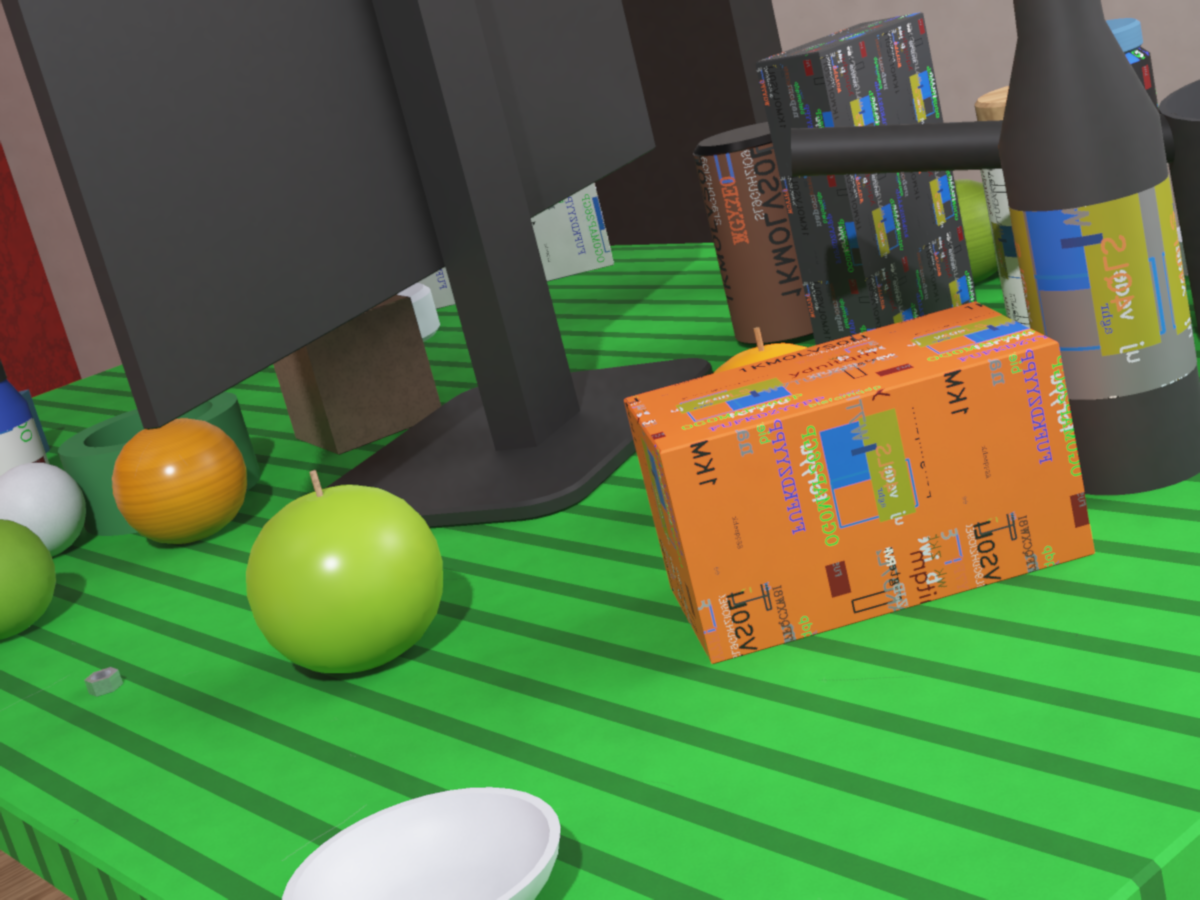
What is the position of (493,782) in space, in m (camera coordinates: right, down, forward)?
(-0.035, 0.110, 0.575)

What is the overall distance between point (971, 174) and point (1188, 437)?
3.806 metres

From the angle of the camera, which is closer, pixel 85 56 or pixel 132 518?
pixel 85 56

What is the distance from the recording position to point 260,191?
762mm

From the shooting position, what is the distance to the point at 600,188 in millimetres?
2733

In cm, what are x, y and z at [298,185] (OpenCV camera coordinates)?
(-13.6, -11.9, 78.7)

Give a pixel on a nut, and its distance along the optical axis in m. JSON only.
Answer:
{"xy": [103, 682], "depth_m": 0.740}

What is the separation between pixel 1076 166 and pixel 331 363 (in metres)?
0.505

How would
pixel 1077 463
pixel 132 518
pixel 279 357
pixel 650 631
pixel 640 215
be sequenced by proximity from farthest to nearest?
pixel 640 215 → pixel 132 518 → pixel 279 357 → pixel 650 631 → pixel 1077 463

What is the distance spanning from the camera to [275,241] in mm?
768

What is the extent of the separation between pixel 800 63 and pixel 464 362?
37.1cm

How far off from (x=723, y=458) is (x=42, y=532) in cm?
48.8

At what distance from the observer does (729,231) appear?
1001 mm

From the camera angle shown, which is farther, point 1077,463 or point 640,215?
point 640,215

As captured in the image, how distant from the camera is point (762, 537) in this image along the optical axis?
24.02 inches

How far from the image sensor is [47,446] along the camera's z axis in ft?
4.056

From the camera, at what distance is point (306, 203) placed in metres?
0.791

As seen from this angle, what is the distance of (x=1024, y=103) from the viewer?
0.649 meters
